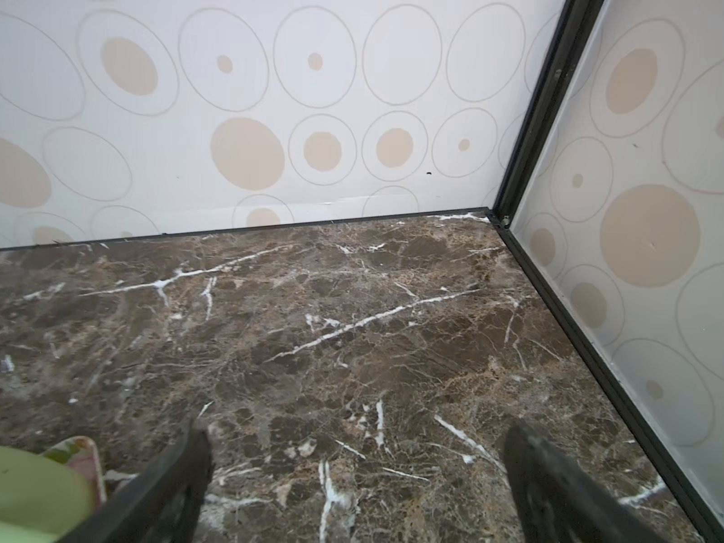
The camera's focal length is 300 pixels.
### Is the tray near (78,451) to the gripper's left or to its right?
Left

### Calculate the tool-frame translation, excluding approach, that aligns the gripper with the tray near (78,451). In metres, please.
0.243 metres to the left; 0.164 metres down

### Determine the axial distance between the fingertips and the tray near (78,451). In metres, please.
0.110 metres

